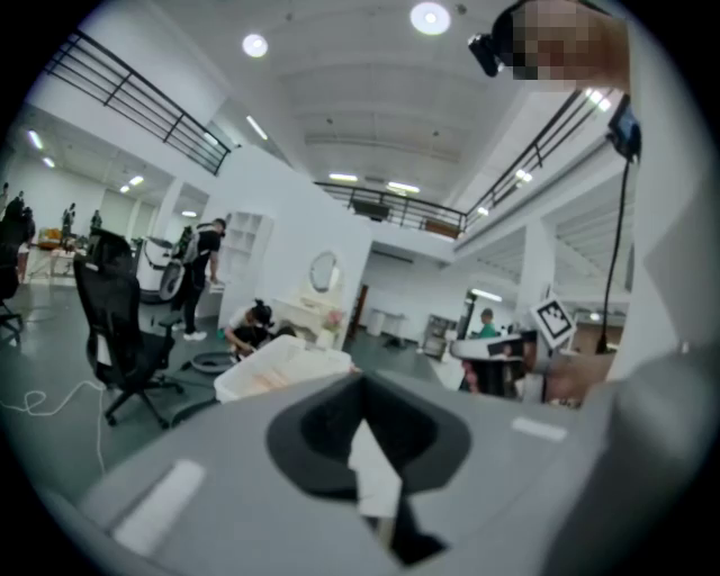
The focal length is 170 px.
### Which has more distance from the camera: the spot at (425,196) or the spot at (212,216)? Tell me briefly.
Looks like the spot at (425,196).

### Distance from camera: which is greater, the spot at (395,217) or the spot at (349,287)? Tell me briefly.
That would be the spot at (395,217).

### Work out how far the spot at (349,287) is from the spot at (395,217). Tell me briefly.
Looks like 2.8 m.

